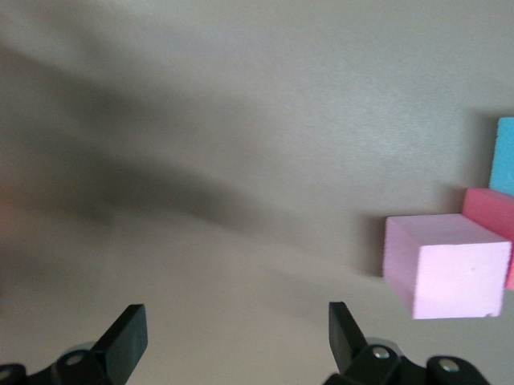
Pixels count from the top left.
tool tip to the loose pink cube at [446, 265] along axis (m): 0.053
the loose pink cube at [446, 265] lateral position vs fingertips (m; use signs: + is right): +0.143
